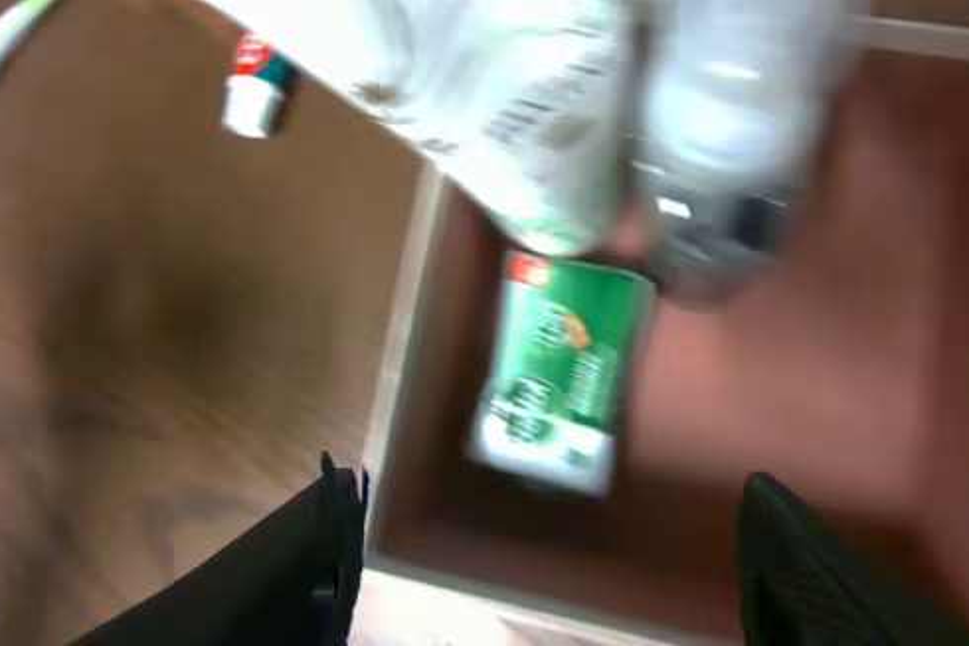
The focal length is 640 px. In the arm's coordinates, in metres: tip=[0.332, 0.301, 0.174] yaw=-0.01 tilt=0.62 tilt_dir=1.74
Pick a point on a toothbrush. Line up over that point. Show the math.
Toothbrush: pixel (6, 34)
Spot straight below the gripper: (601, 450)
Gap right in the image ≈ -0.311 m
Gap up in the image ≈ 0.207 m
Image right, in the arm's axes = (cos(yaw), sin(yaw)) = (cos(-0.01), sin(-0.01)) = (1.000, -0.010)
Image up, in the arm's axes = (-sin(yaw), cos(yaw)) = (0.010, 1.000)
Move = gap right × image right + gap up × image up = -0.311 × (1.000, -0.010) + 0.207 × (0.010, 1.000) = (-0.309, 0.210) m
Target = tip + move = (0.332, 0.301) + (-0.309, 0.210) = (0.023, 0.511) m
Distance to move = √((-0.309)² + 0.210²) = 0.374 m
Lined up before moving (within 0.02 m)? 0.374 ≥ 0.02, so no
